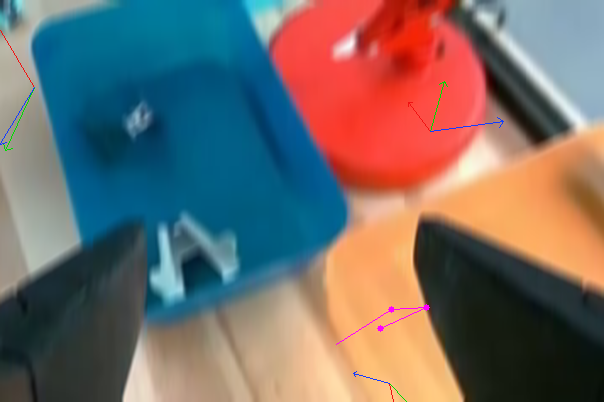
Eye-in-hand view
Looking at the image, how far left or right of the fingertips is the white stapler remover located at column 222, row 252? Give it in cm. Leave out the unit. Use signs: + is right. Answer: -2.1
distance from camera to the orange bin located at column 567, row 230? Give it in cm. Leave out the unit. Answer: 32.1
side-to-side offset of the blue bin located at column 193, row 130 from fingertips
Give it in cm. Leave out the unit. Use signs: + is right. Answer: -4.2
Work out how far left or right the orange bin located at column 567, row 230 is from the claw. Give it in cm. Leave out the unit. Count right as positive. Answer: +18.2
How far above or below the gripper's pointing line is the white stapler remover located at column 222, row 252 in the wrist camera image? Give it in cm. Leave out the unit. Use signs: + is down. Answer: +10.2
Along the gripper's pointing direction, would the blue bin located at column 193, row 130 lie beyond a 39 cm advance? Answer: No
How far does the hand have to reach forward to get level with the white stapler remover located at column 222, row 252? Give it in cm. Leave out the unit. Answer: 16.2
